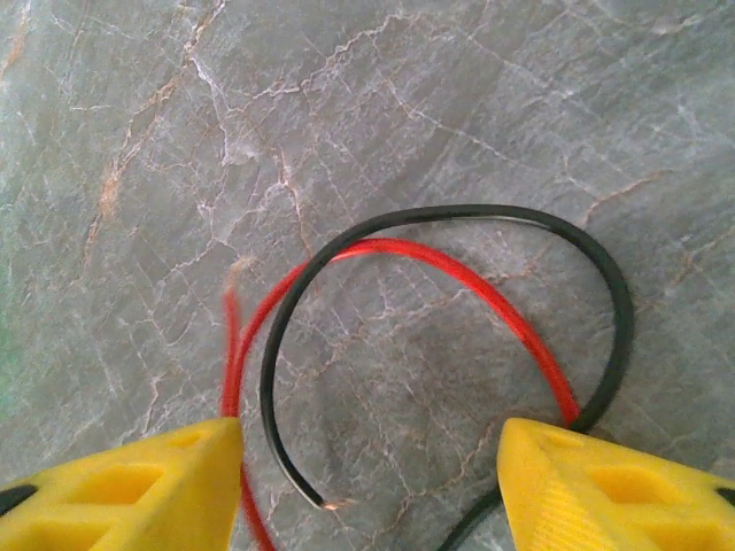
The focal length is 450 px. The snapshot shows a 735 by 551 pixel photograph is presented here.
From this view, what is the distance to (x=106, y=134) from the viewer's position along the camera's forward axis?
167 mm

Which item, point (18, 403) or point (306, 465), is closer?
point (306, 465)

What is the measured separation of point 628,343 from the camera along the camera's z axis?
0.085 m

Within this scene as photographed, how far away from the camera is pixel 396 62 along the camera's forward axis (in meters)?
0.109

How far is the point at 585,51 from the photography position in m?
0.089

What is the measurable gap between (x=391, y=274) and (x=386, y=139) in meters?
0.033

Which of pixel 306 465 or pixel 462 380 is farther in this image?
pixel 306 465

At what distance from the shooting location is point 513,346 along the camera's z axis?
0.315 feet

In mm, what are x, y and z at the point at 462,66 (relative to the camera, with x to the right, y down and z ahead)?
(20, -47, 101)

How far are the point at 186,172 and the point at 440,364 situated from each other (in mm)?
102

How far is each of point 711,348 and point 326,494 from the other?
0.095 m

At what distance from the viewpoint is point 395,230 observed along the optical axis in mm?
109

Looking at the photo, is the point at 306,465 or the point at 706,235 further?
the point at 306,465

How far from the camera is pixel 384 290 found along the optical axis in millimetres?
111

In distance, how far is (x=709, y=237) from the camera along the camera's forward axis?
0.261 ft

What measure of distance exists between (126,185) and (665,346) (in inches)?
6.66

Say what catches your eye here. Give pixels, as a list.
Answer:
- red cable (459, 268)
- black cable (448, 211)

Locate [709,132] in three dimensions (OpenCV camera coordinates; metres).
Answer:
(0.060, -0.025, 0.079)
